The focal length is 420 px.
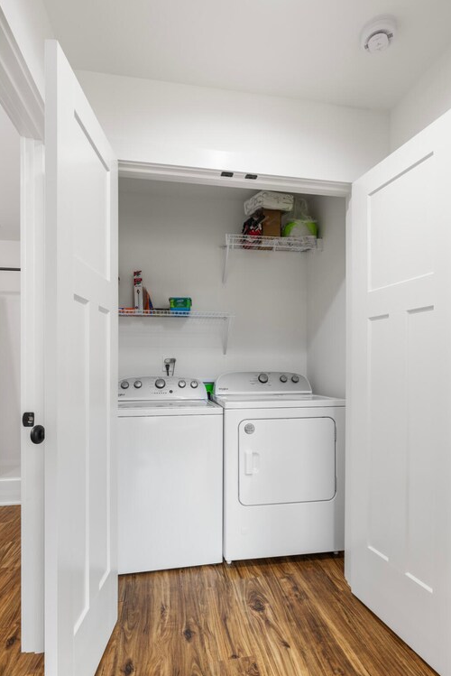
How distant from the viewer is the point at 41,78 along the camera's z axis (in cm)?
143

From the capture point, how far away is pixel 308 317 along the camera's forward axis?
295cm

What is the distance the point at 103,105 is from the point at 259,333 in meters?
1.61

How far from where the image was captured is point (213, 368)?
9.23 feet

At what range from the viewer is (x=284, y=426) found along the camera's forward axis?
2129 mm

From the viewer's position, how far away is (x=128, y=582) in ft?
6.18

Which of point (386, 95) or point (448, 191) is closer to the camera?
point (448, 191)

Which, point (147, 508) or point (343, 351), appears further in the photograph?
point (343, 351)

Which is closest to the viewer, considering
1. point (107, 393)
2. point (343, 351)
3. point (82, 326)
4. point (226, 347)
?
point (82, 326)

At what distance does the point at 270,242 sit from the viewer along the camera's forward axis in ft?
8.85

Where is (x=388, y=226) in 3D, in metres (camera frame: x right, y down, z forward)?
(0.63, -0.43, 1.67)

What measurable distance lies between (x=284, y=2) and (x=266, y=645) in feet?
7.28

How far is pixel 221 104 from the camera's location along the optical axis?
6.29 feet

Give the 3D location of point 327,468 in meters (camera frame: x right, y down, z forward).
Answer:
(0.54, 0.70, 2.17)

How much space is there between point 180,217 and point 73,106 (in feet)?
5.53

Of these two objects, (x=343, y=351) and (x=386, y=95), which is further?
(x=343, y=351)

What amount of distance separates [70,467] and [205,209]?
219 cm

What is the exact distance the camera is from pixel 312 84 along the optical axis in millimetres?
1896

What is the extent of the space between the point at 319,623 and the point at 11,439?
3110mm

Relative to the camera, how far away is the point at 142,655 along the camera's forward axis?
4.48 feet

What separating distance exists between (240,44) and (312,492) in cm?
200

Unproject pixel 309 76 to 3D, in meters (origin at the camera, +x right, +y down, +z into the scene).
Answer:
(0.35, -1.08, 1.85)

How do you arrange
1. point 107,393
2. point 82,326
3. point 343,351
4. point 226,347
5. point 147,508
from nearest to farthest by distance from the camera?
1. point 82,326
2. point 107,393
3. point 147,508
4. point 343,351
5. point 226,347
